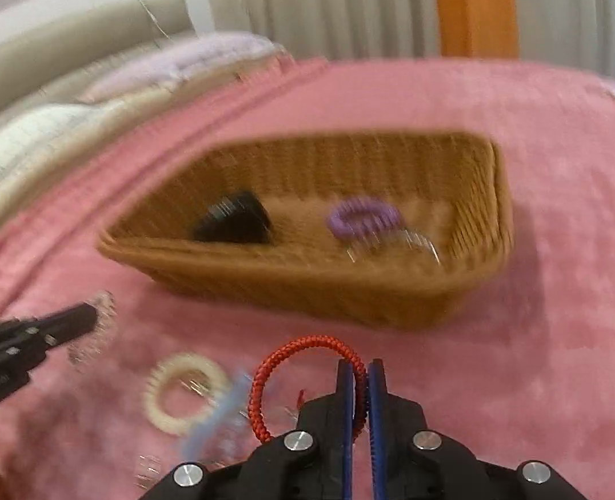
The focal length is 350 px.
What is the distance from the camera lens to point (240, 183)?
1.171 ft

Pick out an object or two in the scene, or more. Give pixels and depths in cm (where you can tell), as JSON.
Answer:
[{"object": "black hair tie", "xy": [235, 224]}, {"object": "purple coil tie", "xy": [362, 216]}, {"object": "wicker basket", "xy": [304, 282], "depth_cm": 15.4}, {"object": "red braided bracelet", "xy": [266, 371]}, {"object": "cream coil tie", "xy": [179, 392]}]

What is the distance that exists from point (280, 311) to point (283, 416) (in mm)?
74

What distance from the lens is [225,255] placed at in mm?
177

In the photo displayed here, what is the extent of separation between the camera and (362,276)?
14.1 cm

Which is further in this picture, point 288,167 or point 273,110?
point 273,110

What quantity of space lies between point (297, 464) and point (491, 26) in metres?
1.970

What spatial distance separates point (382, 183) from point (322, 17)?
188.0cm

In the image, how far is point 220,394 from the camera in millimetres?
173

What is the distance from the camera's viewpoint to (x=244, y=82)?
1065 millimetres

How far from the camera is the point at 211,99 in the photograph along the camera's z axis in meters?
0.937

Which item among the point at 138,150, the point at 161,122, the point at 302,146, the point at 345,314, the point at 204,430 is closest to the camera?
the point at 204,430

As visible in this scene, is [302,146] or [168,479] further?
[302,146]

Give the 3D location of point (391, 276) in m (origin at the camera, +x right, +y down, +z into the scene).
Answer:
(0.033, 0.010, 0.136)

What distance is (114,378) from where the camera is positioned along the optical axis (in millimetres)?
203

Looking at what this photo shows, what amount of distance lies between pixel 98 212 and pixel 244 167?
0.295 m

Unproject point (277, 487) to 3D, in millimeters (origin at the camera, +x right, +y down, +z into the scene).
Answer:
(-8, 47, 60)

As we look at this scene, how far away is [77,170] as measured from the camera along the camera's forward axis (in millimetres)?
624
